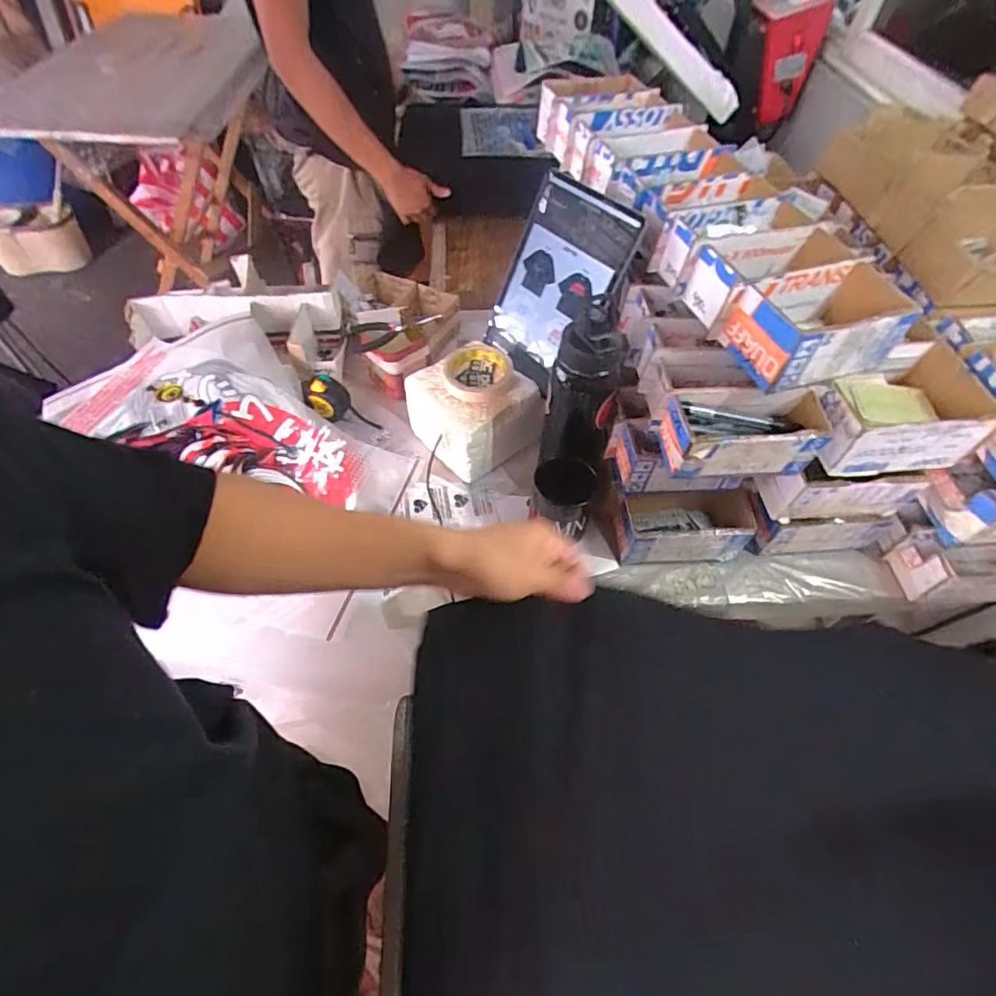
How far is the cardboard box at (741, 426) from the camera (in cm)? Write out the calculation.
Opposite edges: (658, 435), (829, 431)
Actual size ≈ 18.5 cm
Apparent size = √((829 − 658)² + (435 − 431)²) = 171 px
Focal length ≈ 540 px
Distance = focal length × actual size ÷ apparent size = 540 × 18.5 ÷ 171 = 58.4 cm
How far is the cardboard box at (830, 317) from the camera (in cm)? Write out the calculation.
Opposite edges: (726, 349), (913, 302)
Actual size ≈ 20.4 cm
Apparent size = √((913 − 726)² + (349 − 302)²) = 193 px
Distance = focal length × actual size ÷ apparent size = 540 × 20.4 ÷ 193 = 57.1 cm
